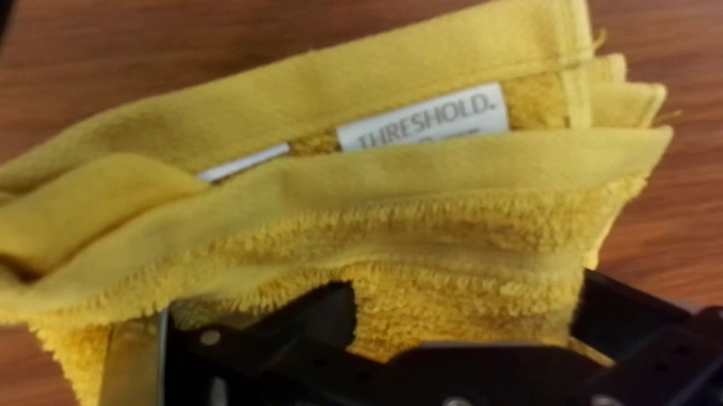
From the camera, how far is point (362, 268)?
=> 120 mm
